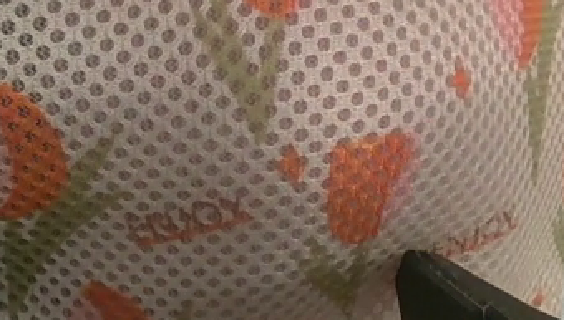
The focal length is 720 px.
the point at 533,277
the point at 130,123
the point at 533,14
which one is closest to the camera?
the point at 130,123

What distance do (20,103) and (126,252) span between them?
3.4 centimetres

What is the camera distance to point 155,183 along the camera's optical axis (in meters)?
0.13

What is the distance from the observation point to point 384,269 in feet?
0.48

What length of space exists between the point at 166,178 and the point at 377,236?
0.142 ft

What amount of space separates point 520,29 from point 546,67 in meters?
0.01

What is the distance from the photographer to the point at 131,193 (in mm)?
131

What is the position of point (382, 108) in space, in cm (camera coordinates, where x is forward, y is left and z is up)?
(13.7, -1.8, 1.0)

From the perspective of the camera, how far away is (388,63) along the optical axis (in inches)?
5.37

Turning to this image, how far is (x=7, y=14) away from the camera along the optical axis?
12.0cm

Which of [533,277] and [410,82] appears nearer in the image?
[410,82]

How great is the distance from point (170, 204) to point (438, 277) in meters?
0.05

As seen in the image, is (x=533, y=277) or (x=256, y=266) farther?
(x=533, y=277)

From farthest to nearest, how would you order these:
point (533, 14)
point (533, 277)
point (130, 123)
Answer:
point (533, 277) → point (533, 14) → point (130, 123)

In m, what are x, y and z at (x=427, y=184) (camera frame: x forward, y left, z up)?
(0.145, -0.028, -0.005)

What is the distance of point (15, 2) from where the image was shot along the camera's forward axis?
0.12 m

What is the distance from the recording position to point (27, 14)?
0.12 meters

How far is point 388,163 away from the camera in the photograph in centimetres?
14.0

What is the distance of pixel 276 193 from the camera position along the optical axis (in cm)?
13.5

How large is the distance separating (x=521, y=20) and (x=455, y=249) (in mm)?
48

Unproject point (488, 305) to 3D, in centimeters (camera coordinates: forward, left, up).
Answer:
(11.2, -3.1, -2.2)
